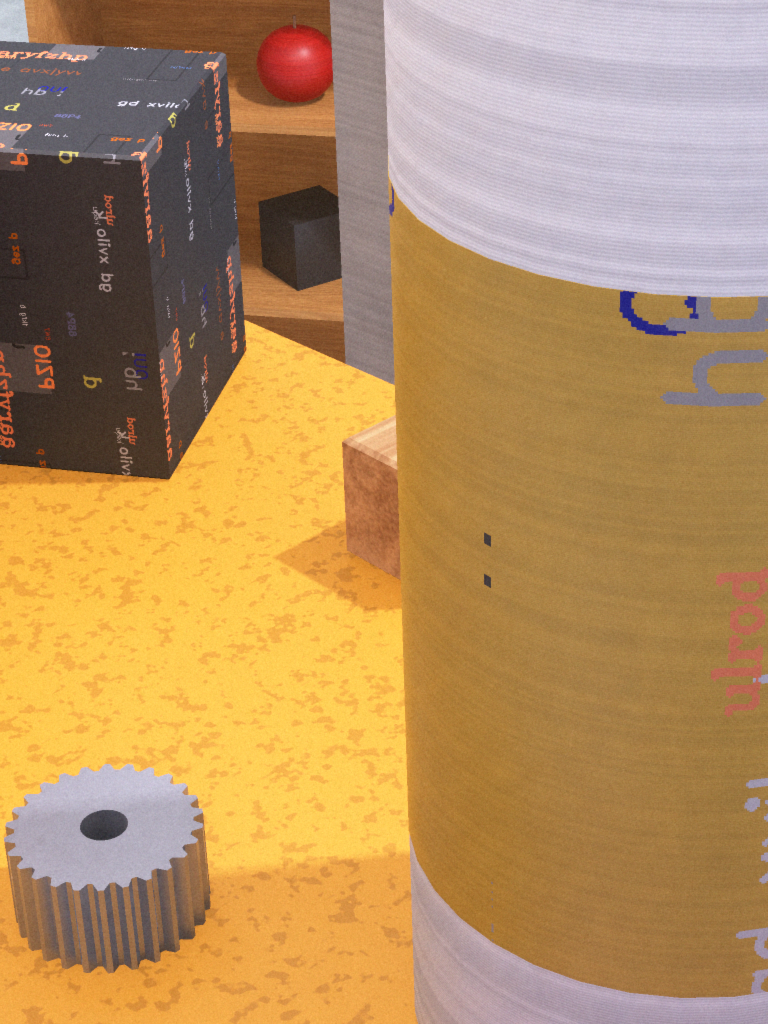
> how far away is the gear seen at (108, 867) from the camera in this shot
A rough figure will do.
0.40 metres.
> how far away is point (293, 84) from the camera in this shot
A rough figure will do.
1.76 metres.
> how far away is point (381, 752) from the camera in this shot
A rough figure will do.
0.46 metres.
